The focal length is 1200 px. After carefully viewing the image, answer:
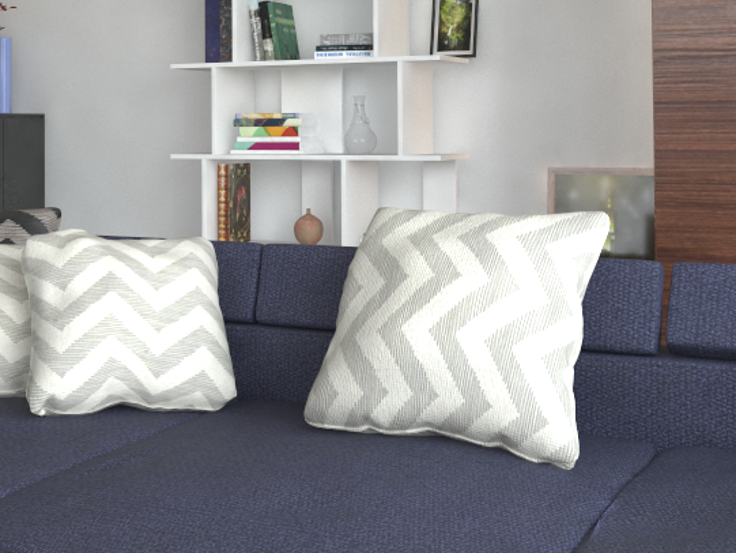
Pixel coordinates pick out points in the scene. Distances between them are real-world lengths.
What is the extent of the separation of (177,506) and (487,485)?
1.50 feet

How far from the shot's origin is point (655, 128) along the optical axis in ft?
10.2

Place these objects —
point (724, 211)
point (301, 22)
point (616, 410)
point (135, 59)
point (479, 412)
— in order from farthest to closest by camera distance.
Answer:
point (135, 59)
point (301, 22)
point (724, 211)
point (616, 410)
point (479, 412)

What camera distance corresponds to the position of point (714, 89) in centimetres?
302

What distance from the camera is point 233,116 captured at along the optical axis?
4752 mm

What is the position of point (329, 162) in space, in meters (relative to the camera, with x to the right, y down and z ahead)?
(-0.15, -0.45, 4.76)

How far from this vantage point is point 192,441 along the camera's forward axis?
2.13m

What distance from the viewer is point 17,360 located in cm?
238

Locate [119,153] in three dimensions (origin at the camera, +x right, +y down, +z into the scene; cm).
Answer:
(-109, -54, 522)

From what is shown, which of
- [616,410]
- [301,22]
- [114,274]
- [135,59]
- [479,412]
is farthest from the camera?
[135,59]

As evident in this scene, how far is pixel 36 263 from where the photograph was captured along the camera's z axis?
2376 millimetres

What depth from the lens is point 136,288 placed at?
2.36 meters

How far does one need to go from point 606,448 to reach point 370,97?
2.78 meters

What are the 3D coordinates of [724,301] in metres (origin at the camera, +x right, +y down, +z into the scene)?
(0.62, 0.04, 2.17)

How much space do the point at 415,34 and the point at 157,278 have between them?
2448 millimetres

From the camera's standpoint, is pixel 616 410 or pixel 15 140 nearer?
pixel 616 410

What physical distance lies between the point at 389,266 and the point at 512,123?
237cm

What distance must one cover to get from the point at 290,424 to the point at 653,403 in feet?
2.10

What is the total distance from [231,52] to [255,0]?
225 mm

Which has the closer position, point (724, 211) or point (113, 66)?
point (724, 211)

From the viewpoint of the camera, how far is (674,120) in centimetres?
307

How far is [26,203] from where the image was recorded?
5.28 metres

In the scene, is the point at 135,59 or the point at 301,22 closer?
the point at 301,22
